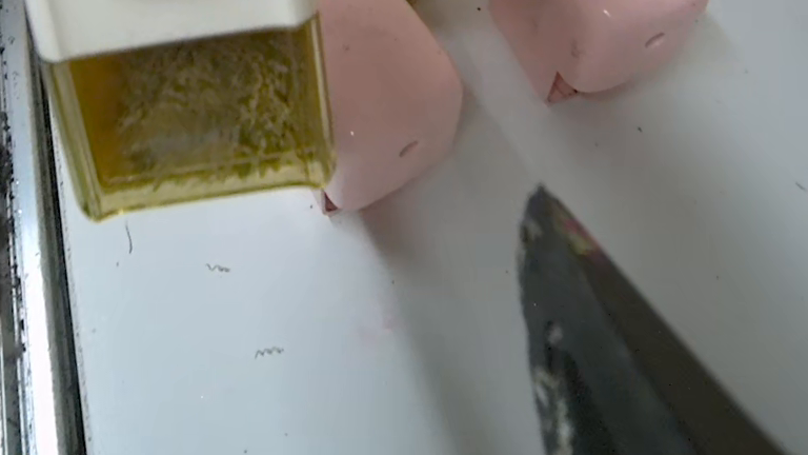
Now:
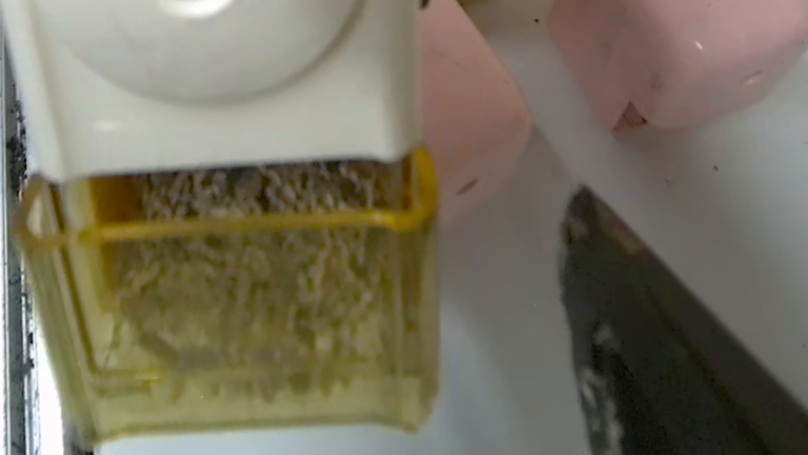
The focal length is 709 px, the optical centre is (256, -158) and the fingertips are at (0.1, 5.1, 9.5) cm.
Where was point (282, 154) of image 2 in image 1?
[218, 28]
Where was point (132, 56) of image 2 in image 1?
out of view
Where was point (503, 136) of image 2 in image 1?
[437, 99]
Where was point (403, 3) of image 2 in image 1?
out of view
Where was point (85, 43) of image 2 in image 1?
out of view
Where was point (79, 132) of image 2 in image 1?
[69, 21]
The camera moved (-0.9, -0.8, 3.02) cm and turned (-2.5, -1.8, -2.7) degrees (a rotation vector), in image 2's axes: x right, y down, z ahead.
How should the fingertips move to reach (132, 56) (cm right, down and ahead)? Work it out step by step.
Match in image 1: out of view, so can't triangulate
Depth ≈ 7.7 cm
Right of the camera = (x − centre x) × depth / focal length = (132 − 256) × 7.7 / 709 = -1.3 cm
Down from the camera = (y − centre y) × depth / focal length = (56 − (-158)) × 7.7 / 709 = 2.3 cm
From the fingertips = (right, down, depth) − fingertips = (-1.3, 2.3, 7.7) − (0.1, 5.1, 9.5) = (-1.4, -2.8, -1.8) cm
Between the fingers? no
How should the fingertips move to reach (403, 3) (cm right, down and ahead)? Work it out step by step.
Match in image 1: out of view, so can't triangulate
Depth ≈ 7.8 cm
Right of the camera = (x − centre x) × depth / focal length = (403 − 256) × 7.8 / 709 = 1.6 cm
Down from the camera = (y − centre y) × depth / focal length = (3 − (-158)) × 7.8 / 709 = 1.8 cm
From the fingertips = (right, down, depth) − fingertips = (1.6, 1.8, 7.8) − (0.1, 5.1, 9.5) = (1.5, -3.3, -1.7) cm
Between the fingers? no
